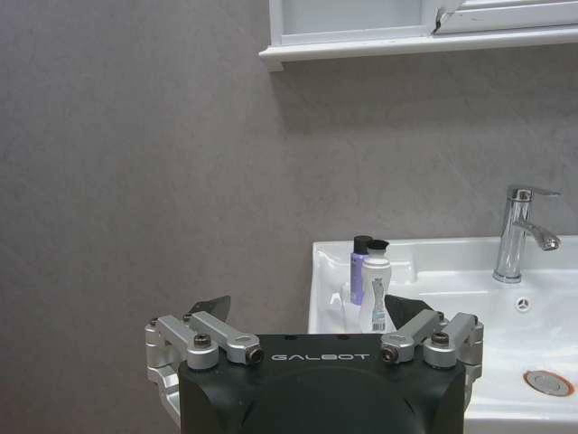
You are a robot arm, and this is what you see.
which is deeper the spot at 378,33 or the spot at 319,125 The spot at 319,125
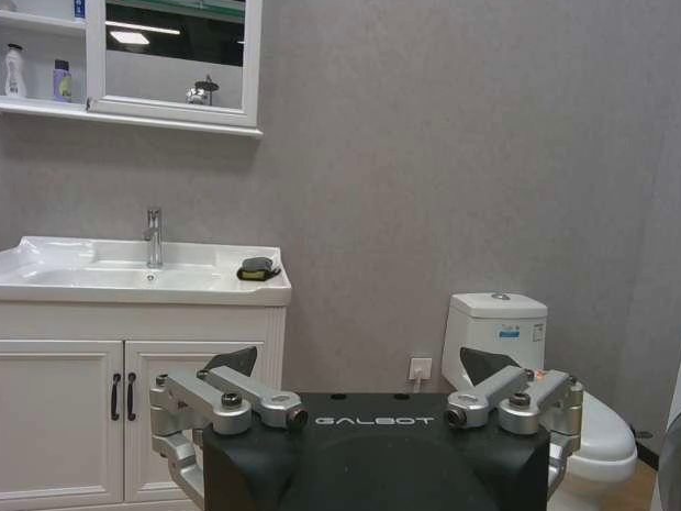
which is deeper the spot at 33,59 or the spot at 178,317 The spot at 33,59
